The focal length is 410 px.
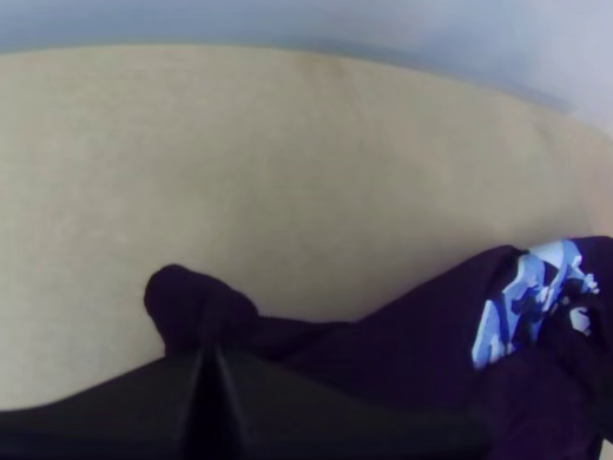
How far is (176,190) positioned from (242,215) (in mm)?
41

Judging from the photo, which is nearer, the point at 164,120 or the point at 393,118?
the point at 164,120

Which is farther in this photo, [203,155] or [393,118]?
[393,118]

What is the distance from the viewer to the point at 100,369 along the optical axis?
0.594ft

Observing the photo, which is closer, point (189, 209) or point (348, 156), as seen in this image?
point (189, 209)

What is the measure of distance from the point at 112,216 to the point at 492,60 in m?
0.459

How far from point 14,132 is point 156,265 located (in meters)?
0.120

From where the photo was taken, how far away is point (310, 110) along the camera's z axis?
278 mm

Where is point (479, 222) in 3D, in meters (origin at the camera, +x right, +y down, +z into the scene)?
(0.147, -0.008, 0.321)

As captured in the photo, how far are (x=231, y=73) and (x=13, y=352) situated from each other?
221 millimetres

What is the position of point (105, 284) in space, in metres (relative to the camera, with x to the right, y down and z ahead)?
(-0.105, 0.029, 0.193)

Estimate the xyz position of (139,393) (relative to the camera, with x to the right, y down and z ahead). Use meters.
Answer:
(-0.027, 0.027, 0.059)

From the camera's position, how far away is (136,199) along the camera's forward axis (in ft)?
0.696

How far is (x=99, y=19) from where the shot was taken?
23.5 centimetres

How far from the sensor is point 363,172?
281 millimetres

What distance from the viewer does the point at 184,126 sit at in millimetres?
236

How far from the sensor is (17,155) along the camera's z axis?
0.188 meters

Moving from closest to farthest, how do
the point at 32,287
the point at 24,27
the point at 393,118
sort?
the point at 32,287, the point at 24,27, the point at 393,118

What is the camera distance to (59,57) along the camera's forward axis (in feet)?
0.701

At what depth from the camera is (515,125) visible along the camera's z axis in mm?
392

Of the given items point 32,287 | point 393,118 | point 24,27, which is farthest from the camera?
point 393,118

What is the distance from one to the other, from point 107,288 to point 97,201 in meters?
0.050

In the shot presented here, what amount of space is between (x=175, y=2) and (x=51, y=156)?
14.3 cm
